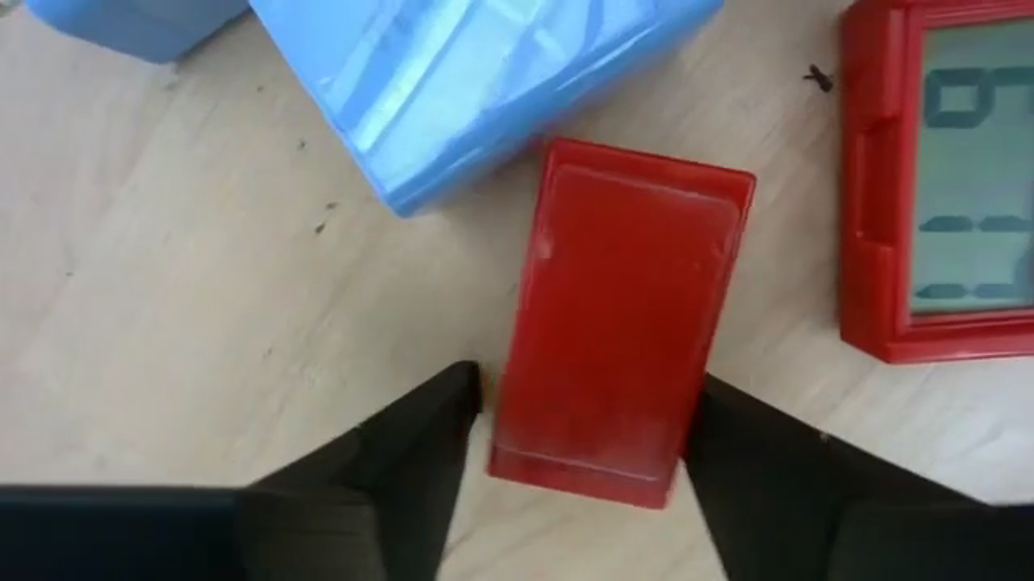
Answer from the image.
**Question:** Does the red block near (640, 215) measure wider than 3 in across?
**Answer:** No.

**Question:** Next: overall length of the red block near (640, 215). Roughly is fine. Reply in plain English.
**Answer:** It's about 2 in long.

